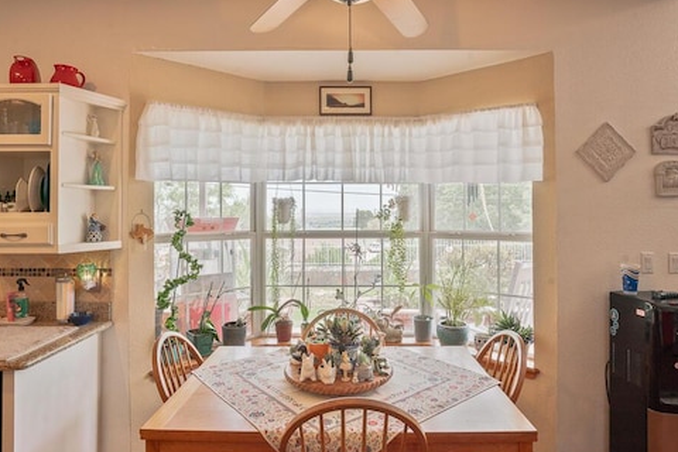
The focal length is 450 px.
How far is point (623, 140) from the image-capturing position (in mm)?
2476

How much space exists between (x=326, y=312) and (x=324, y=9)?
172 cm

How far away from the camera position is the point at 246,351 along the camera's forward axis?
2429 millimetres

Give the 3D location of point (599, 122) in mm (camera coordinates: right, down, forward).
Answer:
(1462, -585, 2483)

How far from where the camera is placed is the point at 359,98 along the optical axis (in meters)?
3.11

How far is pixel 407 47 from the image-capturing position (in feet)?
8.26

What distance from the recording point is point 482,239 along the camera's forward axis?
3051mm

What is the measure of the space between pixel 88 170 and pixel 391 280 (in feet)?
6.71

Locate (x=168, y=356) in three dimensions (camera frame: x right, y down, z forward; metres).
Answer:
(-0.85, 0.65, 2.31)

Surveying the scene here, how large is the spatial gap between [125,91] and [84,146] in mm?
393

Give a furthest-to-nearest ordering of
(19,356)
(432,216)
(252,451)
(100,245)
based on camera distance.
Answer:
(432,216) > (100,245) > (19,356) > (252,451)

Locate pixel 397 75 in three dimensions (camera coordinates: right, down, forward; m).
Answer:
(0.40, -1.02, 3.00)

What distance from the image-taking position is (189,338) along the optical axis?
2.87 m

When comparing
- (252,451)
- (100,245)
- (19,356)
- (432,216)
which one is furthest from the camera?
(432,216)

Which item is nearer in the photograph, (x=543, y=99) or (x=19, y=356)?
(x=19, y=356)

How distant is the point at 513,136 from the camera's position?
2.64 metres

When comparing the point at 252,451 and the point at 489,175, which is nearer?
the point at 252,451

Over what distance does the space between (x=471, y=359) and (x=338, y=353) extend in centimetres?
78

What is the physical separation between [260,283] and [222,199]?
0.66 m

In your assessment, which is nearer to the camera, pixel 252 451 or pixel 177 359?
pixel 252 451

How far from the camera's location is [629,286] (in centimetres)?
242

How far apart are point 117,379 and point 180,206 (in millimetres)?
1052

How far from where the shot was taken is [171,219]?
2876 millimetres
